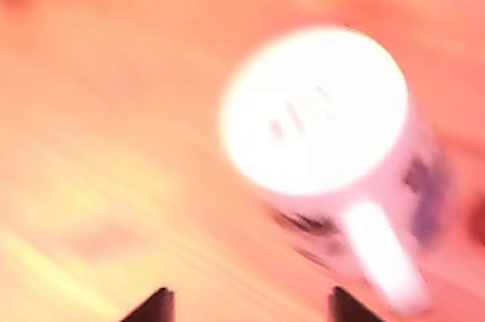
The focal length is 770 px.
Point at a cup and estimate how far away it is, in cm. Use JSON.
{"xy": [330, 130], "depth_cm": 28.9}
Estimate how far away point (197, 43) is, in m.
0.447
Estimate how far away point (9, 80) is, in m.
0.492
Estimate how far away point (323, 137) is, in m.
0.288
